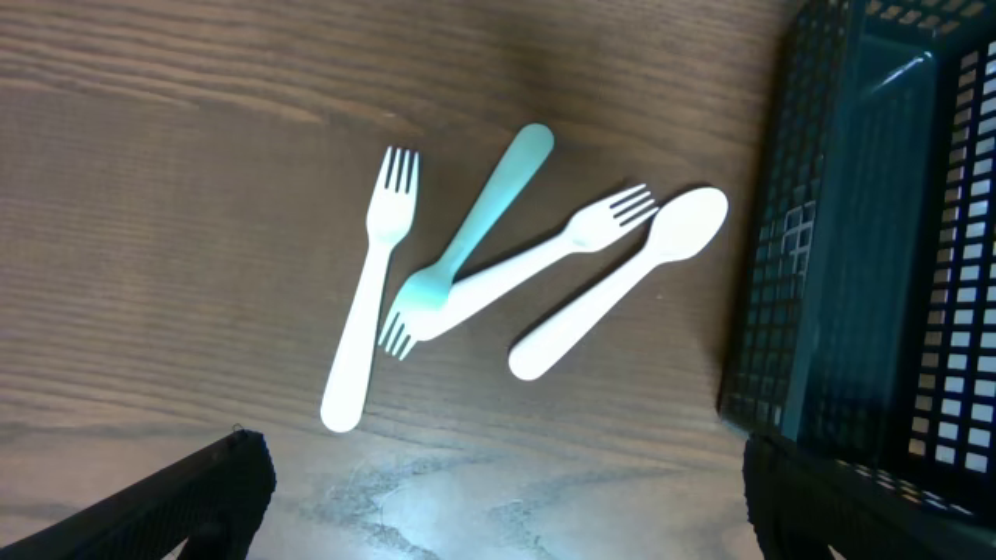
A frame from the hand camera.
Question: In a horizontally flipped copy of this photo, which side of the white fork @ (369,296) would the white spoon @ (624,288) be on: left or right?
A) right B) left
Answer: B)

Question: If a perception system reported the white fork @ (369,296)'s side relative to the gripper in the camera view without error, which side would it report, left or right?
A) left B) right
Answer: A)

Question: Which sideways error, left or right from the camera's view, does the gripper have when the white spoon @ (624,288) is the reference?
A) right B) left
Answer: B)

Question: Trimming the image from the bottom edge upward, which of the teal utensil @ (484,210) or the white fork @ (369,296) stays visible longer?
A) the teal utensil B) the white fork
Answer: A)

